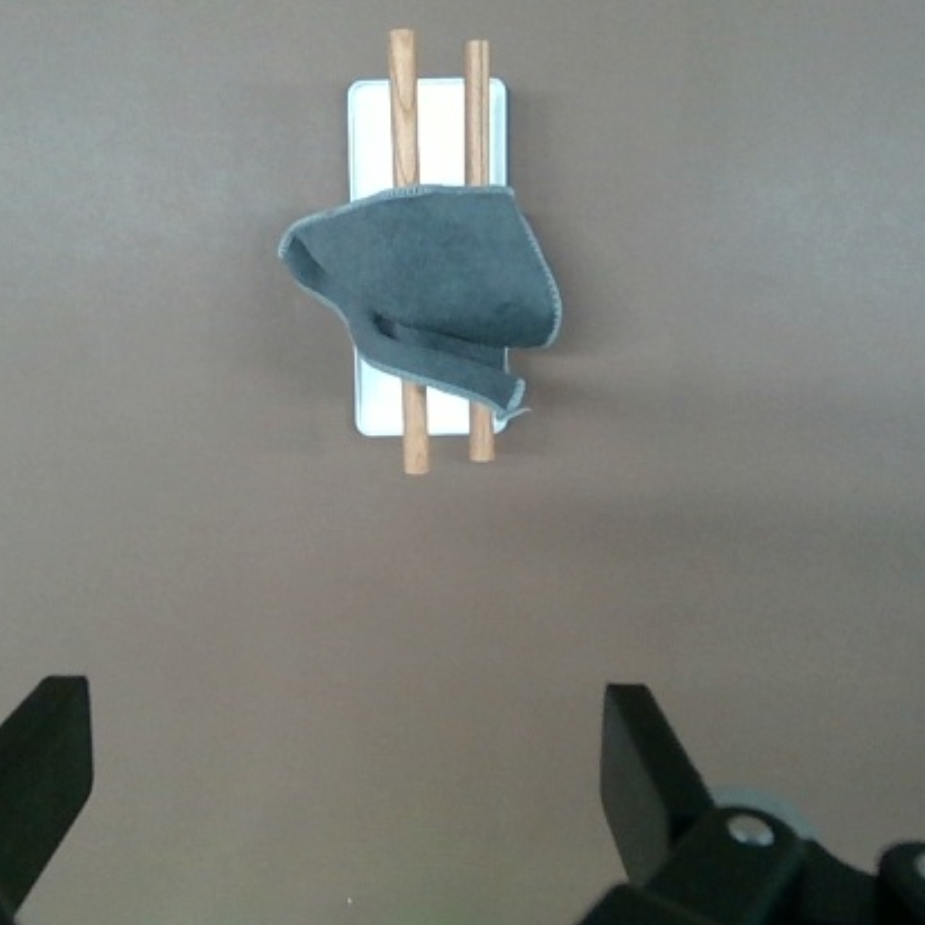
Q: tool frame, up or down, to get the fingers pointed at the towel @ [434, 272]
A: up
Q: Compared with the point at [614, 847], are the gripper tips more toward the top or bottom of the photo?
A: top
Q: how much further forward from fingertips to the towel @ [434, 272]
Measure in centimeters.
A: 31.9
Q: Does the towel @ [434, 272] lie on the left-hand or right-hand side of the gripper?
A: right
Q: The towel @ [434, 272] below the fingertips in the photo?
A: no
